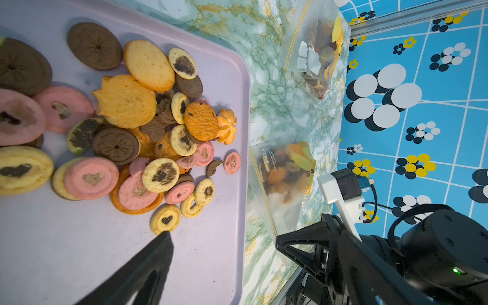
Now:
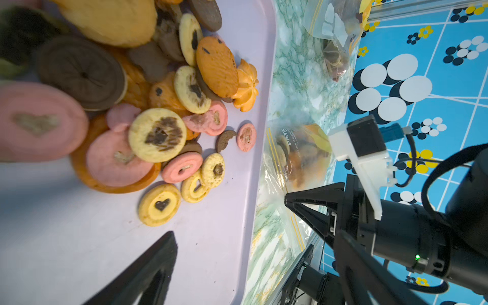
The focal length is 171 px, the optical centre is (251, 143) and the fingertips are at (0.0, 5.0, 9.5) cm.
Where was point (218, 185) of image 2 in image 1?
[209, 203]
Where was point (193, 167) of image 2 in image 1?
[187, 192]
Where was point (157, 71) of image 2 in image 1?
[158, 134]
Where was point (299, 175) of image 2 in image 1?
[286, 189]
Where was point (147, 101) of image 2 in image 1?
[153, 152]
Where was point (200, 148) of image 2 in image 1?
[191, 178]
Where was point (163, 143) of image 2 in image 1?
[163, 179]
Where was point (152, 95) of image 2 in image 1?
[156, 149]
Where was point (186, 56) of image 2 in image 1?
[177, 120]
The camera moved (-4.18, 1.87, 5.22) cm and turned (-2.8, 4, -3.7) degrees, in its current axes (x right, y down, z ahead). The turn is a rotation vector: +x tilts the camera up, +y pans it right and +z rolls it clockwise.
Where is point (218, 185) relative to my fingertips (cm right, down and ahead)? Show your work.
Same point in image 1: (209, 203)
Lens distortion: small
Corrected for the turn = (209, 203) rotated by (2.8, -4, 3.7) degrees = (193, 192)
Parallax in x = 193 − 218 = -25 px
Pixels from centre = 193 − 251 = -58 px
Depth = (focal length × move right − pixels from centre × move ahead) ÷ parallax = (171 × (-4.18) − (-58) × 5.22) ÷ (-25) = (-714.78 − (-302.76)) ÷ (-25) = -412.02 ÷ (-25) = 16.5 cm
Right of the camera ≈ -3.2 cm
Down from the camera ≈ 3.8 cm
From the fingertips = (right, down, depth) − fingertips = (-3.2, 3.8, 16.5) − (0.0, 5.0, 9.5) = (-3.2, -1.2, 7.0) cm
Would closing now pinch that exact spot? no
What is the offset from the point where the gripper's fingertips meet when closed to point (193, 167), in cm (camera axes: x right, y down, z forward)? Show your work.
Same point in image 1: (187, 192)
Lens distortion: small
Corrected for the turn = (187, 192) rotated by (2.8, -4, 3.7) degrees = (171, 180)
Parallax in x = 171 − 193 = -22 px
Pixels from centre = 171 − 251 = -80 px
Depth = (focal length × move right − pixels from centre × move ahead) ÷ parallax = (171 × (-4.18) − (-80) × 5.22) ÷ (-22) = (-714.78 − (-417.6)) ÷ (-22) = -297.18 ÷ (-22) = 13.5 cm
Right of the camera = (x − centre x) × depth ÷ focal length = (193 − 251) × 13.5 ÷ 171 = -4.6 cm
Down from the camera = (y − centre y) × depth ÷ focal length = (167 − 143) × 13.5 ÷ 171 = 1.9 cm
From the fingertips = (right, down, depth) − fingertips = (-4.6, 1.9, 13.5) − (0.0, 5.0, 9.5) = (-4.6, -3.1, 4.0) cm
Would closing now pinch that exact spot? no
